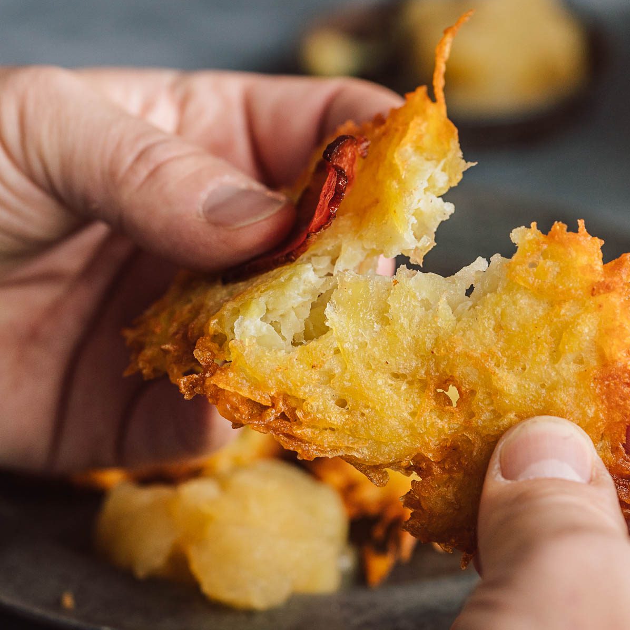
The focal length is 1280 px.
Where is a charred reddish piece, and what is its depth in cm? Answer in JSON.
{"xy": [311, 206], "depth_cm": 21.6}
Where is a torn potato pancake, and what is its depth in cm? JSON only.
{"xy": [418, 335], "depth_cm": 19.4}
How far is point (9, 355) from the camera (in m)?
0.280
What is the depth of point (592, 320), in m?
0.188
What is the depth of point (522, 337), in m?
0.191
